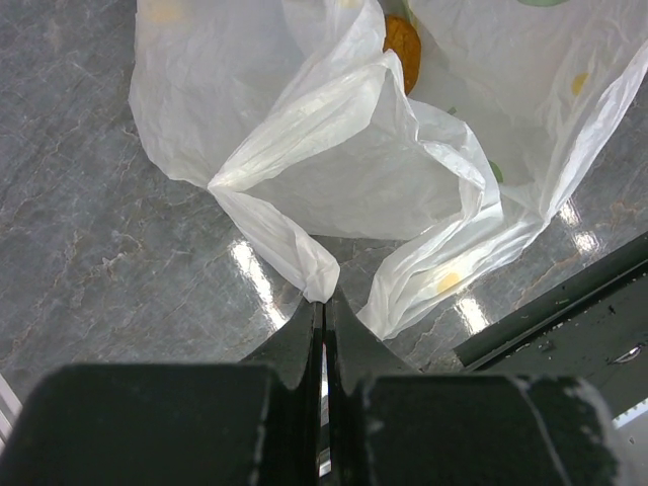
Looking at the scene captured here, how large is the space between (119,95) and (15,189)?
0.12 meters

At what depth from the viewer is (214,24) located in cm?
28.4

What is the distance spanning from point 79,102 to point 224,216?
0.15 m

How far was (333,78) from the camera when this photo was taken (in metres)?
0.14

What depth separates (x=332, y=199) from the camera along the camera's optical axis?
31.6 centimetres

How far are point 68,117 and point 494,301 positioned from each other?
411 millimetres

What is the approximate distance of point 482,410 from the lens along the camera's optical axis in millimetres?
32

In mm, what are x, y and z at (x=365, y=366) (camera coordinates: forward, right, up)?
(79, 7, -24)

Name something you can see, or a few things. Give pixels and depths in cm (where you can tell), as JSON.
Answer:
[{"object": "bag", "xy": [304, 253], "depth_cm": 12.7}, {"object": "black rail", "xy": [568, 304], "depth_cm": 38.7}, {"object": "orange-brown fruit", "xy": [401, 46]}]

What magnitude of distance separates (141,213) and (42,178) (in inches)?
3.34

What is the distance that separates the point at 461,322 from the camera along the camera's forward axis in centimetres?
37.5

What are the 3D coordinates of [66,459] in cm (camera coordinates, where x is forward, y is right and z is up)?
(2.9, -2.0, -1.6)

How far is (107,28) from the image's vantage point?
32.6 centimetres

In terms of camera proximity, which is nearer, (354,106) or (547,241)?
(354,106)

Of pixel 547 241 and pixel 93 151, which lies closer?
pixel 93 151

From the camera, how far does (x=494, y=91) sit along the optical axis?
0.27 m

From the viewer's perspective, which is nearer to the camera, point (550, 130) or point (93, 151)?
point (550, 130)

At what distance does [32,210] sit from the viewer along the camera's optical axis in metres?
0.33
